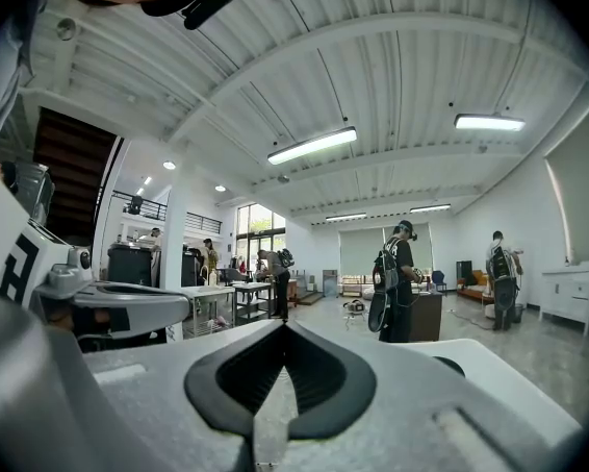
how much farther the surface at x=336, y=218 is than the surface at x=179, y=164 (metres)	2.70
dist the surface at x=336, y=218 to the surface at x=251, y=152 (metres)	3.06
spatial distance the surface at x=179, y=164 to the surface at x=299, y=110 (metres)	1.80
camera-to-surface at x=251, y=152 distance (metres)	2.32
3D dist the surface at x=412, y=117 to the surface at x=256, y=134 (metres)	2.10
the surface at x=256, y=134 z-depth (metres)	1.97
camera range gap the surface at x=302, y=214 over the surface at x=412, y=117 (metres)	3.21
camera depth of the surface at x=299, y=110 (metres)	1.62
